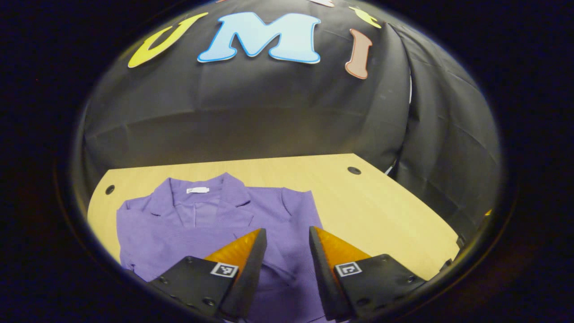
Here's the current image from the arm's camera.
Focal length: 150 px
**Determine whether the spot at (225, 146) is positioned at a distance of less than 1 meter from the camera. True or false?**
true

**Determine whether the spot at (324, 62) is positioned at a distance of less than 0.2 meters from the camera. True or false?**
false

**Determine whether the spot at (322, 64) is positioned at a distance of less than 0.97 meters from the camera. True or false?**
true

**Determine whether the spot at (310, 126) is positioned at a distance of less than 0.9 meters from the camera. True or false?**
true

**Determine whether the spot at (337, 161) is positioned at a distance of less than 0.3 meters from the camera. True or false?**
false

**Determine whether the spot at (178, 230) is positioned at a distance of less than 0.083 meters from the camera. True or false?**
false

